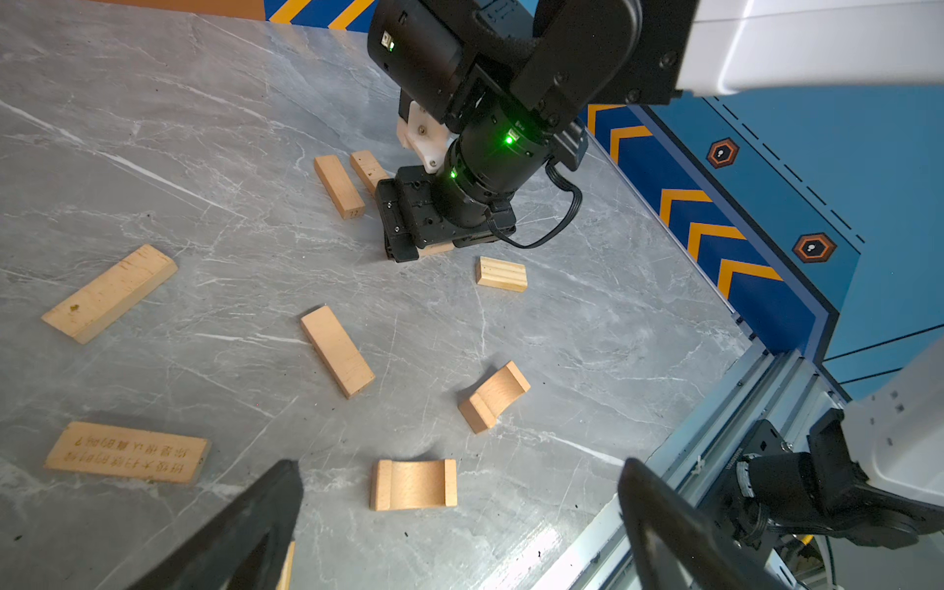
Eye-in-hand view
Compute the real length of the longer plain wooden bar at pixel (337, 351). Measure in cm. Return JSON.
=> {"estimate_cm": 7.6}
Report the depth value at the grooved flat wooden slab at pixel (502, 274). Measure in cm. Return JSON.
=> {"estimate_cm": 38.4}
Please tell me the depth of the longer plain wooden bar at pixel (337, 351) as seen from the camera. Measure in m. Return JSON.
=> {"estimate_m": 0.278}
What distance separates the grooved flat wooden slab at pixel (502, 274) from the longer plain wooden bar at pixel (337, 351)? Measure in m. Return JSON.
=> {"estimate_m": 0.196}
